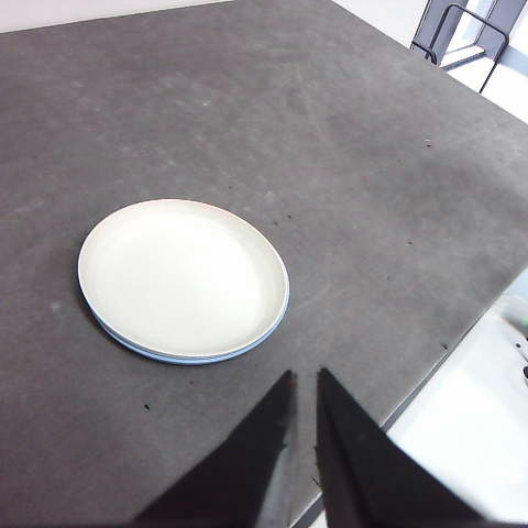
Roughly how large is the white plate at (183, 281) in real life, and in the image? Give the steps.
True span ≈ 20.7 cm
Edge pixels: (79, 281), (287, 281)
Apparent span = 287 - 79 = 208 px
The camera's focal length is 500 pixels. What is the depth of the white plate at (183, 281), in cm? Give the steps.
Distance = focal length * true span / apparent span = 500 * 20.7 / 208 = 49.8 cm
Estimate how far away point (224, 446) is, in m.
0.087
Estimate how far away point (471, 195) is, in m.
0.789
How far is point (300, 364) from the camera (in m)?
0.501
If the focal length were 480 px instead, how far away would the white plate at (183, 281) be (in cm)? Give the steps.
Distance = focal length * true span / apparent span = 480 * 20.7 / 208 = 47.8 cm
